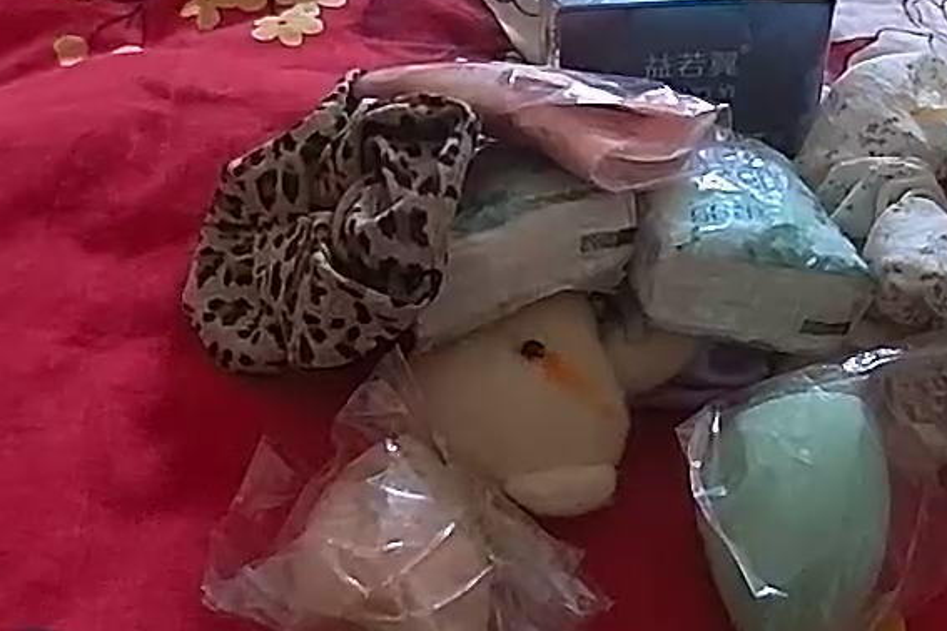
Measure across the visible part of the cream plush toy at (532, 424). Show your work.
Real size ~ 4.4 cm
Edges: (494, 322), (567, 514)
Size in pixels = sqrt((567 - 494)**2 + (514 - 322)**2) = 205 px
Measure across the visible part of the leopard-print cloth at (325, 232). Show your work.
Real size ~ 6.1 cm
Edges: (291, 367), (359, 100)
Size in pixels = sqrt((359 - 291)**2 + (367 - 100)**2) = 276 px
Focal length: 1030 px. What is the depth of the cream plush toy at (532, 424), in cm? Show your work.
Distance from the camera = focal length * real size / size in pixels = 1030 * 4.4 / 205 = 22.1 cm
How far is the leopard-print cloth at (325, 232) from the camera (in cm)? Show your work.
Distance from the camera = focal length * real size / size in pixels = 1030 * 6.1 / 276 = 22.8 cm
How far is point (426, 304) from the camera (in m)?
0.204
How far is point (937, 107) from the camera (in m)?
0.238
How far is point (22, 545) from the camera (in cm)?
21.5
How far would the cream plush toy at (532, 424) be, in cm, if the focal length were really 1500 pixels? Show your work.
Distance from the camera = focal length * real size / size in pixels = 1500 * 4.4 / 205 = 32.2 cm
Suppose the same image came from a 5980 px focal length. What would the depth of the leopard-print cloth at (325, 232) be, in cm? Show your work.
Distance from the camera = focal length * real size / size in pixels = 5980 * 6.1 / 276 = 132.2 cm
